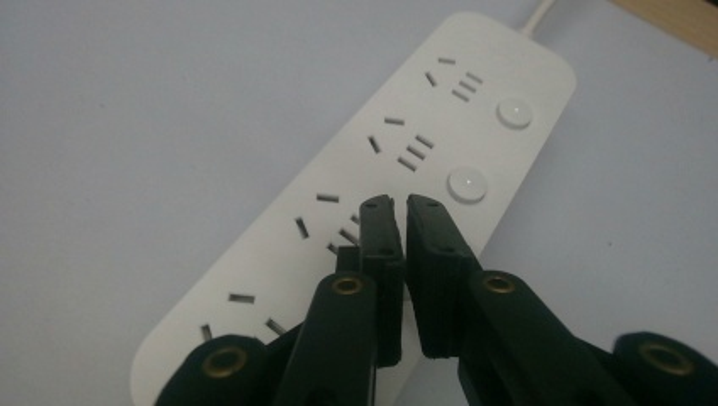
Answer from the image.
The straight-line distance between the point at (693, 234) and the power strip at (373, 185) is 16cm.
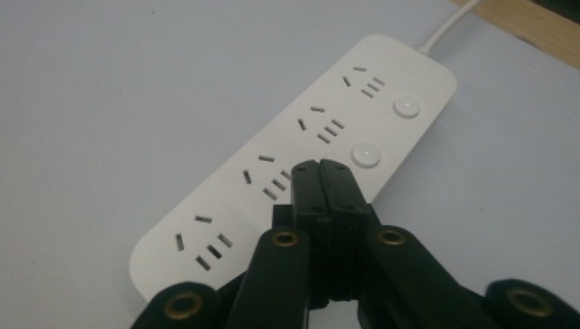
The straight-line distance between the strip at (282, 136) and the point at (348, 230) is 10cm.
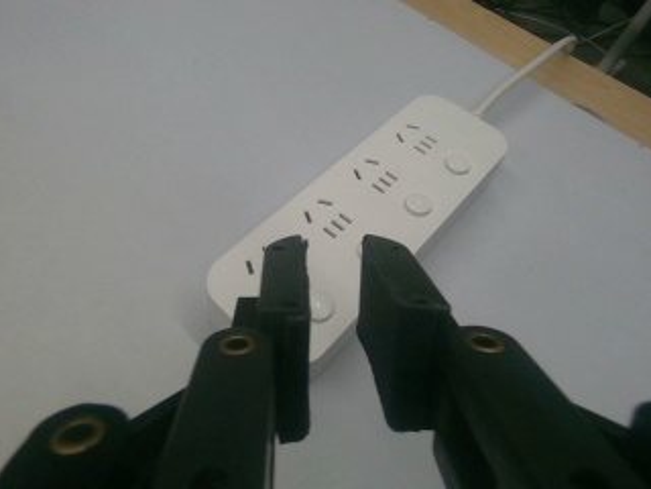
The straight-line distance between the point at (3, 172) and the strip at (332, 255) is 21cm.
